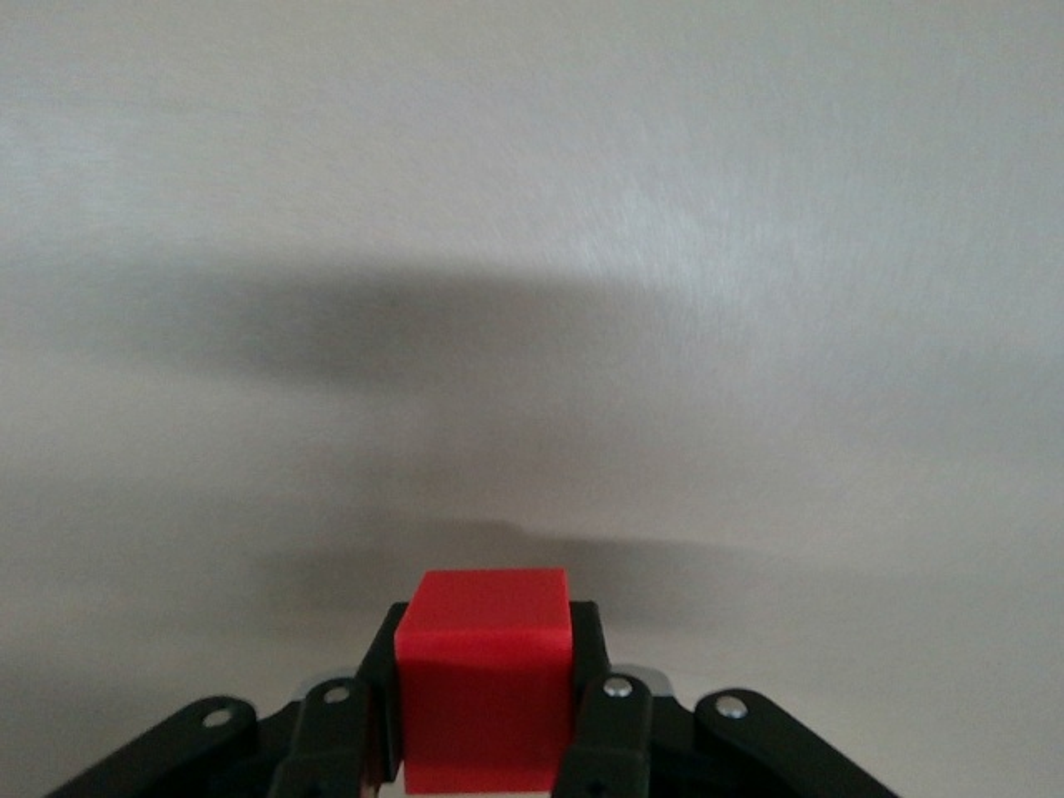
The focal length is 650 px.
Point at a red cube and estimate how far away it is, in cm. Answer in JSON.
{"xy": [486, 635], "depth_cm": 12.4}
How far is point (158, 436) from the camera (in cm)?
18.5
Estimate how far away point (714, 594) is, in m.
0.190
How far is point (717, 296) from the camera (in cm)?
17.4
